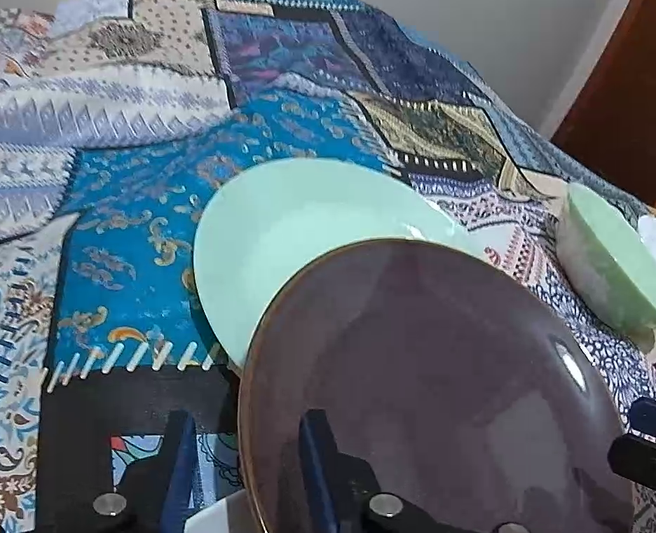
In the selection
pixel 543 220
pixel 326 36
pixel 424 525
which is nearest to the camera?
pixel 424 525

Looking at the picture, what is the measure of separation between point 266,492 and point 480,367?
116 millimetres

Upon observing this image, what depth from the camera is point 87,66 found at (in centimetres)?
40.1

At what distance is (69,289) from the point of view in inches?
7.13

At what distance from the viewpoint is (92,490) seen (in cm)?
11.6

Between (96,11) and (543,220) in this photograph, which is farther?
(96,11)

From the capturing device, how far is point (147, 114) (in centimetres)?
36.4

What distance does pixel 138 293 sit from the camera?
17.6cm

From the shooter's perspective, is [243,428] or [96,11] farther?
[96,11]

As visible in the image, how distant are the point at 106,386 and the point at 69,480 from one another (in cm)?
4.0

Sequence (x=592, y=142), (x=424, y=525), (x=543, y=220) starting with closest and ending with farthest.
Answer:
1. (x=424, y=525)
2. (x=543, y=220)
3. (x=592, y=142)

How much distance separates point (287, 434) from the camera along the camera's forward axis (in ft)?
0.41

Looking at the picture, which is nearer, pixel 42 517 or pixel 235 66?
pixel 42 517

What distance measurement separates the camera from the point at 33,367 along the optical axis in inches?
6.10

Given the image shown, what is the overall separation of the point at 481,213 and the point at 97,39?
1.597ft

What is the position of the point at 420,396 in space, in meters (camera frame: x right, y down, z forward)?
(0.037, 0.049, 0.160)

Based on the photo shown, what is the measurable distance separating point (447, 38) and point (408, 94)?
4.516 ft

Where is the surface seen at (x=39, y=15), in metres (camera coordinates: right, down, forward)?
(-0.449, -0.447, 0.512)

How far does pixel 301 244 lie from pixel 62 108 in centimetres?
26.8

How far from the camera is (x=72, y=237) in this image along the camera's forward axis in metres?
0.21

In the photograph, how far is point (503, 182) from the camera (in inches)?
17.49

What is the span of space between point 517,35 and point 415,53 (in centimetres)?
152.5

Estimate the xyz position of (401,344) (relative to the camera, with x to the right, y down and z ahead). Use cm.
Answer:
(3.0, 3.1, 17.1)
